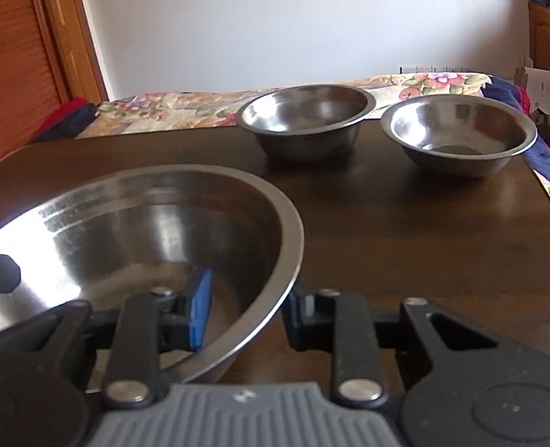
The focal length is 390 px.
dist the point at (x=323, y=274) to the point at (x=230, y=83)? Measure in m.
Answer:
2.06
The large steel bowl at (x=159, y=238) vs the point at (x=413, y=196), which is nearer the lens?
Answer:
large steel bowl at (x=159, y=238)
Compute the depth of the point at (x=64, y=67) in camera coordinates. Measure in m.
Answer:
1.20
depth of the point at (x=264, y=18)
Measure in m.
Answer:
1.85
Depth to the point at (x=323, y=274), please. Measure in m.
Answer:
0.23
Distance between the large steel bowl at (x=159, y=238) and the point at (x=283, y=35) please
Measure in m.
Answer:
1.96
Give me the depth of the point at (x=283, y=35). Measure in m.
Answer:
1.89
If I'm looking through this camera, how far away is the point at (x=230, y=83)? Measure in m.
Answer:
2.11
